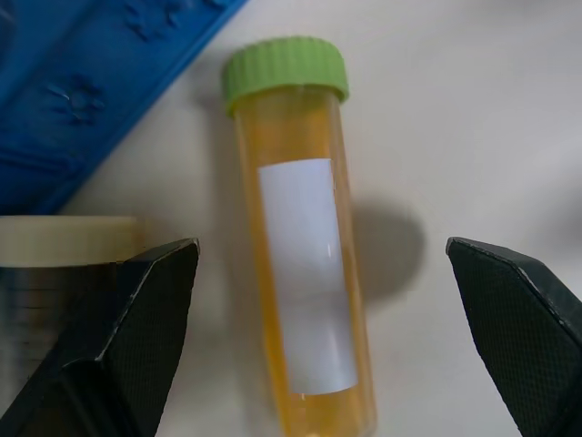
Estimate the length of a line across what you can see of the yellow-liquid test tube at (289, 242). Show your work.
Physical span ≈ 2.7 cm
Edge pixels: (254, 248), (352, 232)
Span in pixels = √((352 - 254)² + (248 - 232)²) = 99 px
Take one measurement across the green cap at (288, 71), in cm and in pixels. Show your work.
Physical span ≈ 3.4 cm
Edge pixels: (223, 80), (344, 65)
Span in pixels = √((344 - 223)² + (80 - 65)²) = 122 px
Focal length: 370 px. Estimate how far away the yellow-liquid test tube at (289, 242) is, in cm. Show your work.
Depth = focal length · physical span / span in pixels = 370 · 2.7 / 99 = 10.1 cm
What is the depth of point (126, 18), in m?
0.090
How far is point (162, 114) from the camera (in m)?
0.115
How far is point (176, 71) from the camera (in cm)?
11.4
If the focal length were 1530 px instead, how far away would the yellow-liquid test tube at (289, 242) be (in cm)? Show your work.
Depth = focal length · physical span / span in pixels = 1530 · 2.7 / 99 = 41.7 cm
